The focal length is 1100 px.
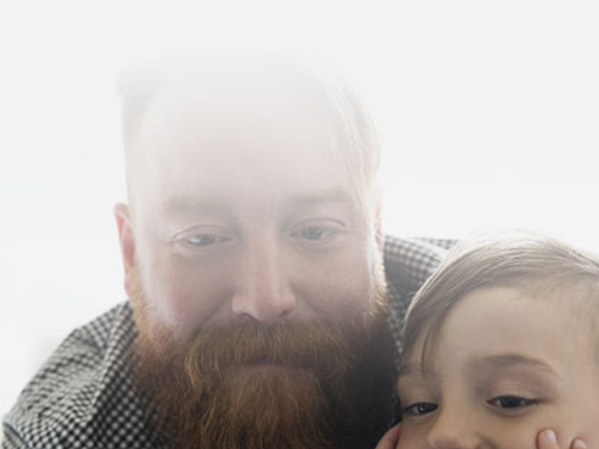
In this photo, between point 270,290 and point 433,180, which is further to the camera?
point 433,180

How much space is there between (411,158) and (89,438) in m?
2.51

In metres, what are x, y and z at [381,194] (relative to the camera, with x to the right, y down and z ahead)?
(0.12, -0.04, 1.56)

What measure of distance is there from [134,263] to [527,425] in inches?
24.2

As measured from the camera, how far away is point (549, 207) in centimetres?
384

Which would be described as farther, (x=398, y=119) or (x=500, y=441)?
(x=398, y=119)

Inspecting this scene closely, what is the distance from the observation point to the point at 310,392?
136 centimetres

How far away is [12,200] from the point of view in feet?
12.3

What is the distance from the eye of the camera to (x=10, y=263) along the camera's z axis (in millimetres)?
3742

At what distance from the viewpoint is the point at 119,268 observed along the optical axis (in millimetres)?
3790

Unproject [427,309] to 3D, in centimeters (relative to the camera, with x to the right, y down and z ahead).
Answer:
(15, 10, 131)

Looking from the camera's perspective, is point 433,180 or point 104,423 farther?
point 433,180

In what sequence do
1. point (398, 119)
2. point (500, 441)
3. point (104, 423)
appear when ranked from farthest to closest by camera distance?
1. point (398, 119)
2. point (104, 423)
3. point (500, 441)

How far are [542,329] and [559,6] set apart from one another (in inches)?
109

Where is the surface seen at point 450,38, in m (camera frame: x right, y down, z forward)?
(0.51, -0.63, 3.69)

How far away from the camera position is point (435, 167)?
3786mm

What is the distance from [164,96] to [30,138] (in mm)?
2401

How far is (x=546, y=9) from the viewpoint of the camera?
148 inches

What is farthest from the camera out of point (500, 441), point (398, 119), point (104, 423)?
point (398, 119)

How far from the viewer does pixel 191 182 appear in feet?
4.44

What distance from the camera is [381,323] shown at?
147 centimetres

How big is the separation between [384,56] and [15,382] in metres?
1.65

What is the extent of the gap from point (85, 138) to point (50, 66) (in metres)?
0.27
